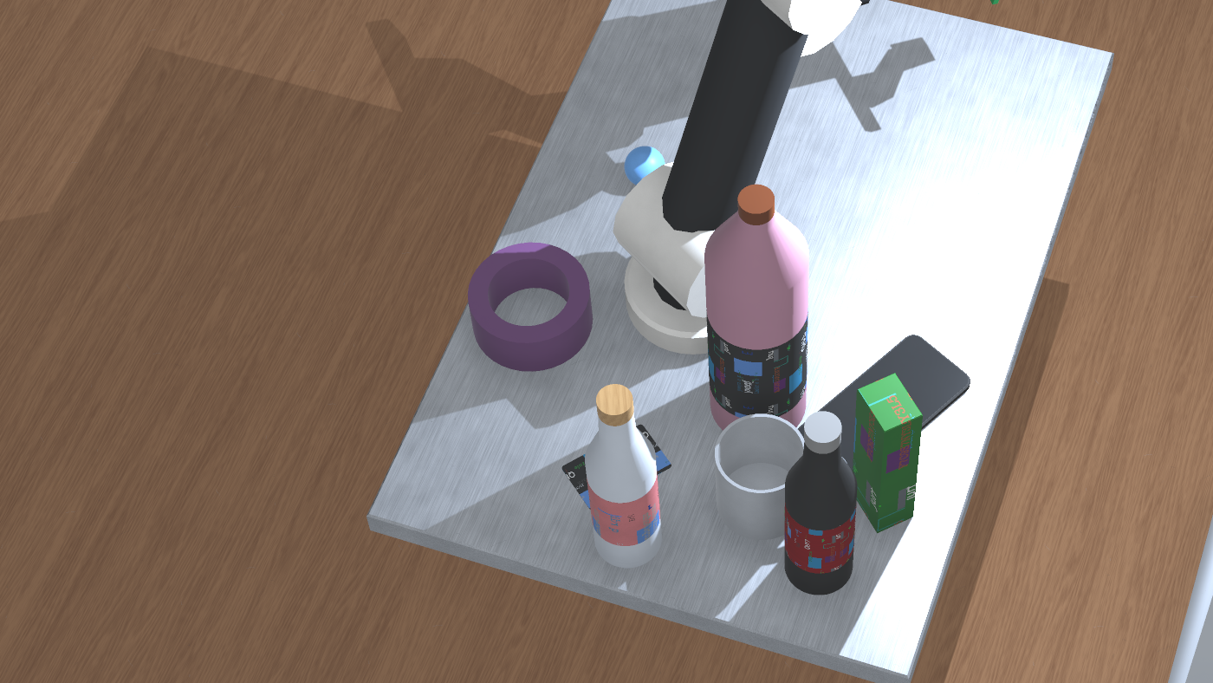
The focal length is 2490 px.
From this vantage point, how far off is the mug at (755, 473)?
7.3 ft
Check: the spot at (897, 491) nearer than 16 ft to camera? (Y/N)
Y
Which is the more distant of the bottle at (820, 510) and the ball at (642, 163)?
The ball
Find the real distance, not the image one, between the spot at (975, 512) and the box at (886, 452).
3.5 ft
